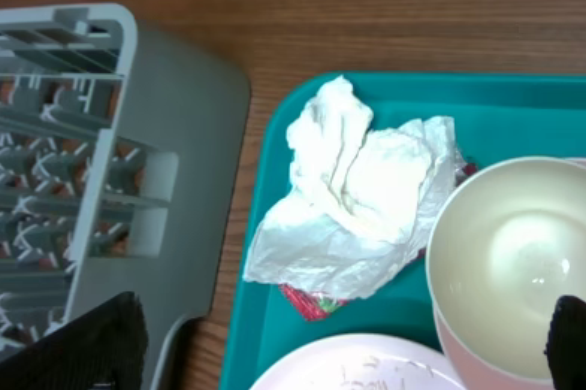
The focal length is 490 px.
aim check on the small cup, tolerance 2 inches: Nope
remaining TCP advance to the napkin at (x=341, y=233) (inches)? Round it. 6
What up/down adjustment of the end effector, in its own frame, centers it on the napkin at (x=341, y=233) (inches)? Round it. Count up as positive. -3
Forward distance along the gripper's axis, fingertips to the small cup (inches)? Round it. 5
